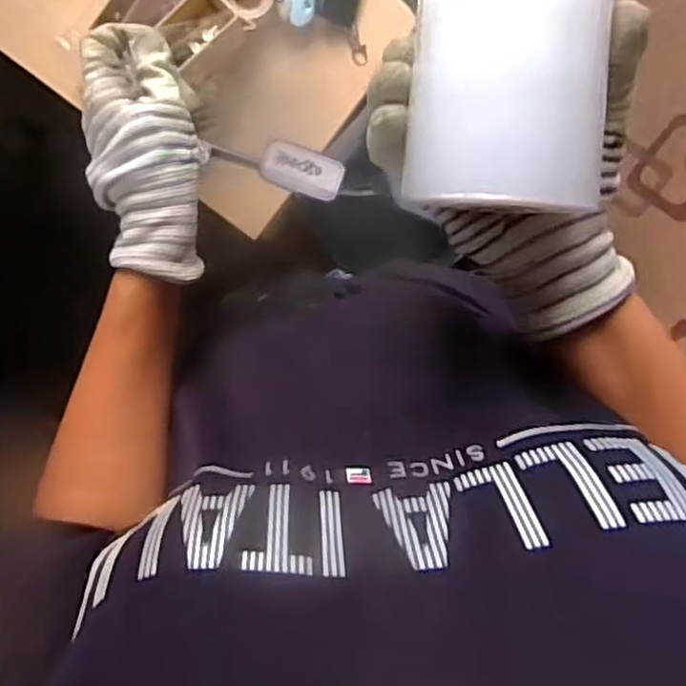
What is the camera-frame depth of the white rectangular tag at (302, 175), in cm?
56.3
